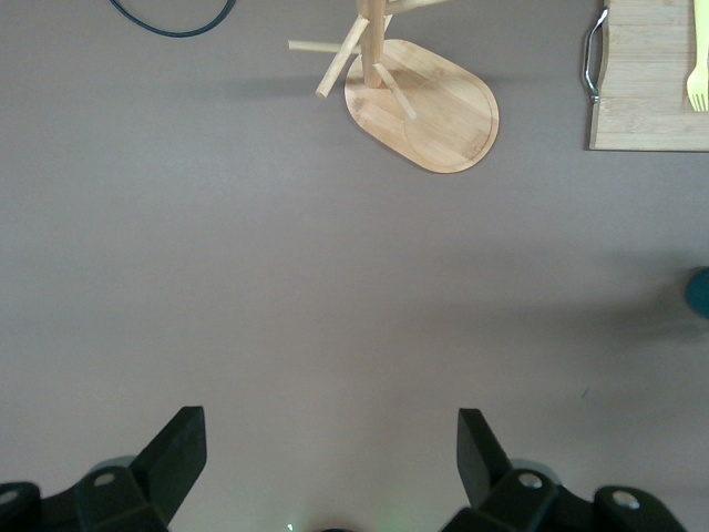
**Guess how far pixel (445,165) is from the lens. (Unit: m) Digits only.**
0.592

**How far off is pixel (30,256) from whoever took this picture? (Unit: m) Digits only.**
0.641

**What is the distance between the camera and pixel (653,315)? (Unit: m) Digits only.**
0.628

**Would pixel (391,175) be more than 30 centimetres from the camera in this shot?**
yes

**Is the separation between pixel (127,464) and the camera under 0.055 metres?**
no

